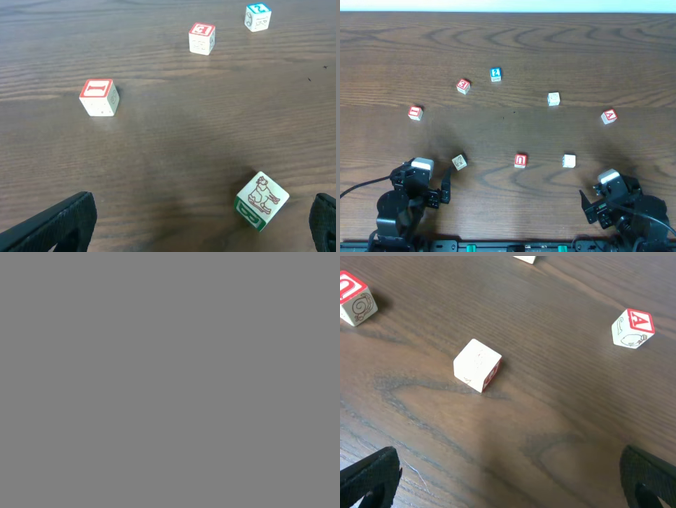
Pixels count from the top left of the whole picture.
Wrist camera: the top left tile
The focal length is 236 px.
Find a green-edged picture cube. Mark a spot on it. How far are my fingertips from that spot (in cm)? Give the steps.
Where the fingertips would meet: at (199, 205), depth ≈ 9.5 cm
Green-edged picture cube: at (261, 201), depth ≈ 17.8 cm
Ahead = object depth - fingertip depth = 17.8 - 9.5 = 8.3 cm
Right of the fingertips ≈ 4.7 cm
Down from the fingertips ≈ 2.7 cm
Distance = sqrt(ahead^2 + right^2 + down^2) = sqrt(8.3^2 + 4.7^2 + 2.7^2) = 9.9 cm
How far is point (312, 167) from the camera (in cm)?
22.7
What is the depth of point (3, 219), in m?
0.201
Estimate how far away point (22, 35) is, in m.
0.378
